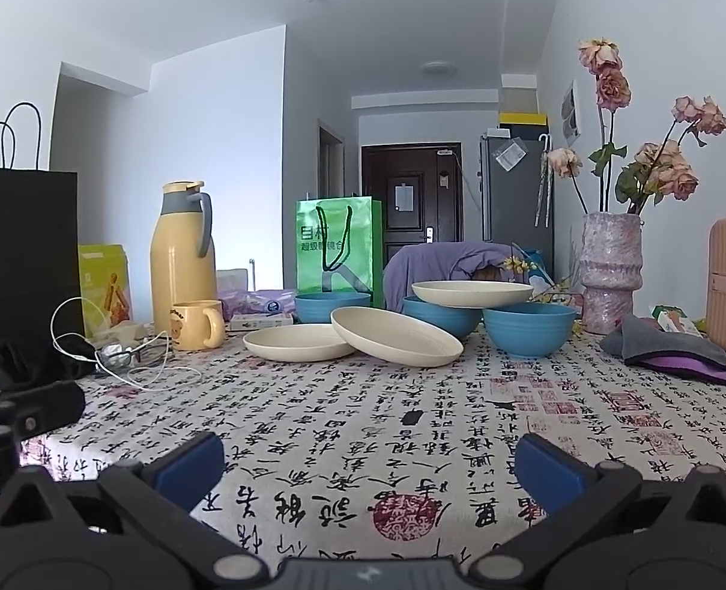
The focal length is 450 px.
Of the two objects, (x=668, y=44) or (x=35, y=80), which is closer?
(x=668, y=44)

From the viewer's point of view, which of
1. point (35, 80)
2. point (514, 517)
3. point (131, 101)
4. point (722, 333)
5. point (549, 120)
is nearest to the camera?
point (514, 517)

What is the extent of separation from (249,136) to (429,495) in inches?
128.08

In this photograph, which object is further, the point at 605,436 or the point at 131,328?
the point at 131,328

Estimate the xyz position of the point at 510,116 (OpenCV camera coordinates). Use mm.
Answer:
(1175, -1460, 3269)

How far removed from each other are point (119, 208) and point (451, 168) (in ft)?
11.515

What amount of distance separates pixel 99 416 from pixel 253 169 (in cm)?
298.0

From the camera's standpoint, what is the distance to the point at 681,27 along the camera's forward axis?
0.807 metres

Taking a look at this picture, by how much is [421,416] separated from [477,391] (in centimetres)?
9.9

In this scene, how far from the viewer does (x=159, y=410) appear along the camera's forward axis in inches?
16.62

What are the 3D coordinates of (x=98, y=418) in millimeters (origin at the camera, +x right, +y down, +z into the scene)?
(-270, 120, 385)

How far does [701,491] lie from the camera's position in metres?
0.063

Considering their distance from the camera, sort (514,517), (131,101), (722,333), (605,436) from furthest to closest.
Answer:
(131,101)
(722,333)
(605,436)
(514,517)

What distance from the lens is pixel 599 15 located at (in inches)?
58.31

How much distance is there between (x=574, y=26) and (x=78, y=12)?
125.47 inches

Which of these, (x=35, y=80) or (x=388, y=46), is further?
(x=388, y=46)

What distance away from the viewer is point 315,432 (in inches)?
14.74

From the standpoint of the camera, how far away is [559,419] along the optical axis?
0.379 m

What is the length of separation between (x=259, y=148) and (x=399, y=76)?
1855 mm

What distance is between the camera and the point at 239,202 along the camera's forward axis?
3179 mm

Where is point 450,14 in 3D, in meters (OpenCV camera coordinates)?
(0.618, -2.067, 2.765)

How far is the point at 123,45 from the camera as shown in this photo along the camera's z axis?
2860 millimetres

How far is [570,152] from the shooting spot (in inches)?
31.98
